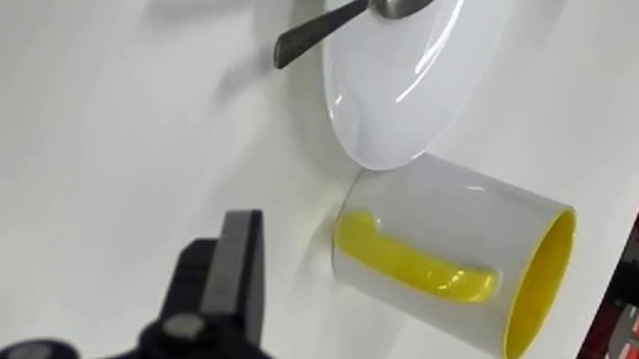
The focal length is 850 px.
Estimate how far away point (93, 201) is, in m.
0.269
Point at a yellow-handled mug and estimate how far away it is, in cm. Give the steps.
Position in the image: (449, 239)
Edge pixels: (416, 317), (486, 175)
Apparent size = √((486 - 416)² + (317 - 175)²) = 158 px
Real size ≈ 7.6 cm
Distance from the camera = focal length · real size / apparent size = 850 · 7.6 / 158 = 40.9 cm
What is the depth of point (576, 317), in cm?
104.5
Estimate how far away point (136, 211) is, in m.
0.289
